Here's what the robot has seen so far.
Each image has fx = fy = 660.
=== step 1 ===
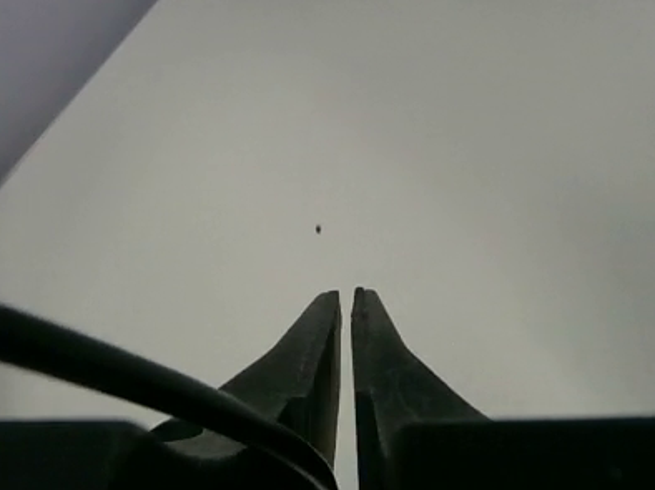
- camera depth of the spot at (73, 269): 48.5 centimetres
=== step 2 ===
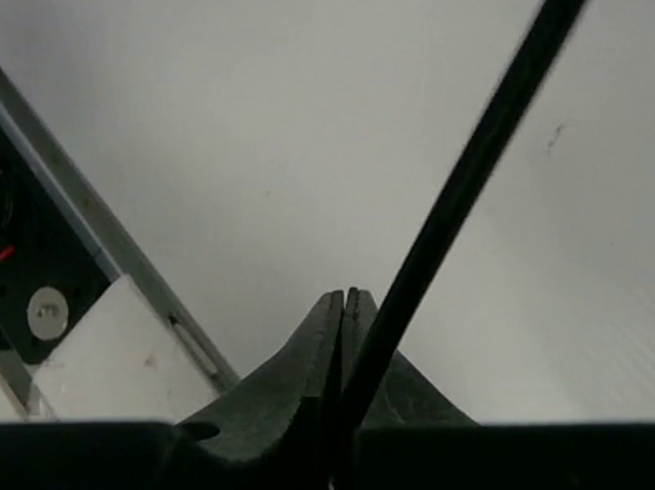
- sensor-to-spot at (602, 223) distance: 25.6 centimetres
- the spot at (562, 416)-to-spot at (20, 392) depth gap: 13.7 centimetres
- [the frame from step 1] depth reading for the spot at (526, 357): 25.9 centimetres
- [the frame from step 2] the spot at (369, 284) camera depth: 29.9 centimetres
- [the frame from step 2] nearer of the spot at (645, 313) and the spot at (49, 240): The spot at (645, 313)
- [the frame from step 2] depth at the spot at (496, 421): 27.1 centimetres
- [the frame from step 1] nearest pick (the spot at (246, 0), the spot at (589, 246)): The spot at (589, 246)
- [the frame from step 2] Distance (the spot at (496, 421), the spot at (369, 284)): 8.0 centimetres
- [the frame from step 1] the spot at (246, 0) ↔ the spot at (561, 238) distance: 32.8 centimetres
